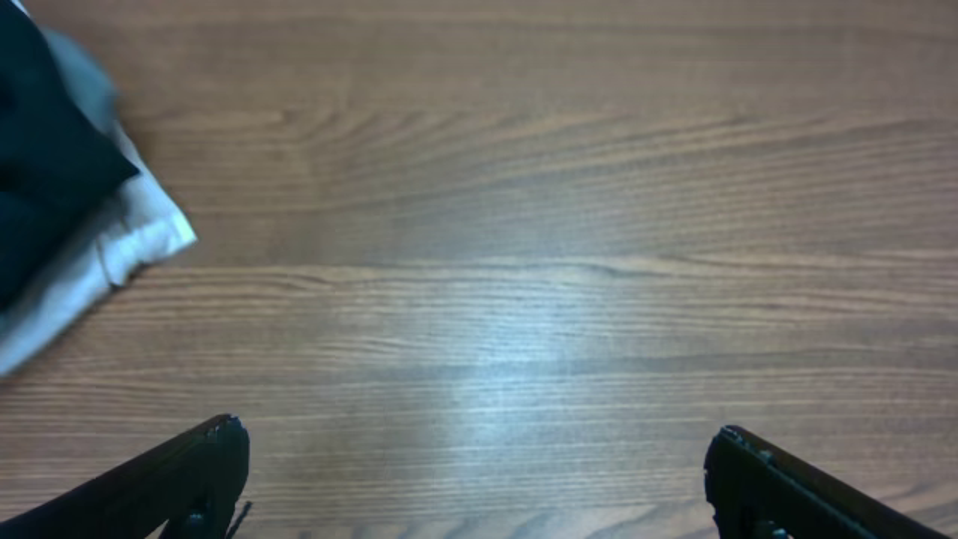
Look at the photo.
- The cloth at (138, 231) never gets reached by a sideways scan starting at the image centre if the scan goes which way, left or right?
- right
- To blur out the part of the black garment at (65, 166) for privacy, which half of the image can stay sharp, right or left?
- right
